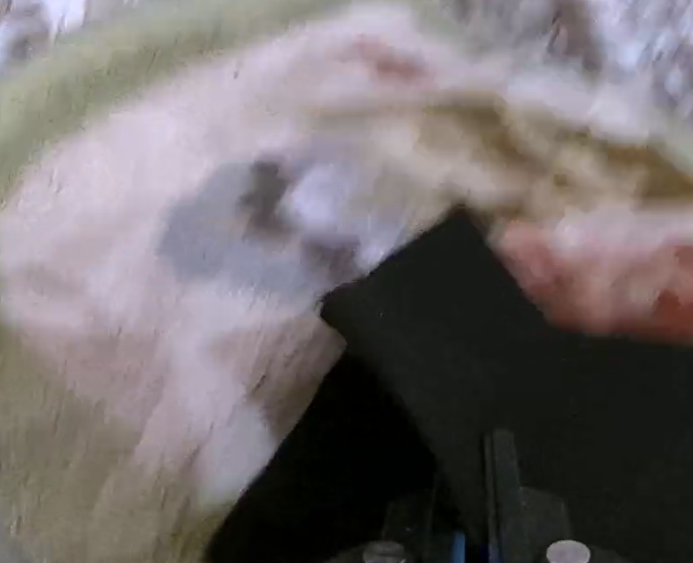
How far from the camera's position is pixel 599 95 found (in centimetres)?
33.1

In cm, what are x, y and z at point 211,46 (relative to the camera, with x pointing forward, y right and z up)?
(24.4, -7.0, 11.2)

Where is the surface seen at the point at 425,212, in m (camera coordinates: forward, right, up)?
(0.210, 0.030, 0.027)

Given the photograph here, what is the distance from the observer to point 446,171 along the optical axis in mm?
234

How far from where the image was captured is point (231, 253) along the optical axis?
18.3 cm

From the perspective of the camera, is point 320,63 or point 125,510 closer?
point 125,510

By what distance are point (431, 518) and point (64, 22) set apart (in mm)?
234

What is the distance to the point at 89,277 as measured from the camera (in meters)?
0.173

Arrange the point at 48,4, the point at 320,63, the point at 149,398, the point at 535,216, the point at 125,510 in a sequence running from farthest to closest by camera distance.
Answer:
the point at 320,63 → the point at 535,216 → the point at 48,4 → the point at 149,398 → the point at 125,510

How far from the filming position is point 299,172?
217mm

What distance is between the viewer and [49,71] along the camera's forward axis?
0.601 ft

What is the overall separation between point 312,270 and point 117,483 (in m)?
0.090

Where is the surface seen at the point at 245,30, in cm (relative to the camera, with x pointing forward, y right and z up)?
(26.2, -5.8, 12.9)

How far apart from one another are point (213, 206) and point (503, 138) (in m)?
0.154

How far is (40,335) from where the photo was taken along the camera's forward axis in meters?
0.156

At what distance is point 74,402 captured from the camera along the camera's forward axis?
14.3 cm

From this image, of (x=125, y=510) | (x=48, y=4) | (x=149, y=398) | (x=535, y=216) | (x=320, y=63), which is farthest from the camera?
(x=320, y=63)

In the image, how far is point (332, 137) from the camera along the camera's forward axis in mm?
234

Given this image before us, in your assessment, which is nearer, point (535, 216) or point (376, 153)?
point (376, 153)

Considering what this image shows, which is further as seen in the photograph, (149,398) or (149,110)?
(149,110)

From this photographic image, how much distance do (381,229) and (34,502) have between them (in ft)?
0.478

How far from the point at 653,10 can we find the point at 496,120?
0.261 meters

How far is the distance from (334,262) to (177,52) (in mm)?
133
